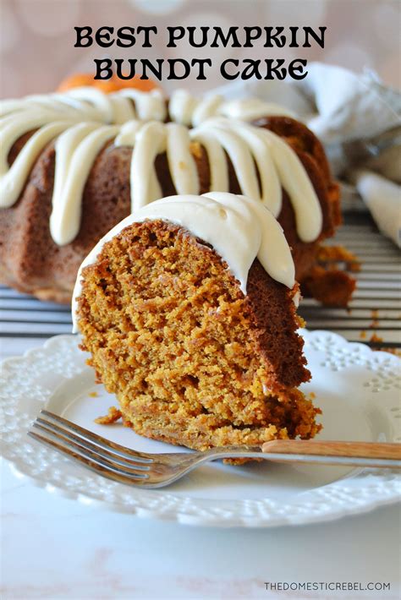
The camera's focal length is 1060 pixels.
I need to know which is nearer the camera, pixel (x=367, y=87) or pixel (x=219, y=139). Pixel (x=219, y=139).
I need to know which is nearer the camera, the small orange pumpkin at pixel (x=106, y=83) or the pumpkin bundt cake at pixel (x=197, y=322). The pumpkin bundt cake.
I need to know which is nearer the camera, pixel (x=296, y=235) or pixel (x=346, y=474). Pixel (x=346, y=474).
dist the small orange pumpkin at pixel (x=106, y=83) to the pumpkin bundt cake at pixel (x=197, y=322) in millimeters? Approximately 449 mm.
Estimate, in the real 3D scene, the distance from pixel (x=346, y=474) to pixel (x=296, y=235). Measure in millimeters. Approximately 204 mm.
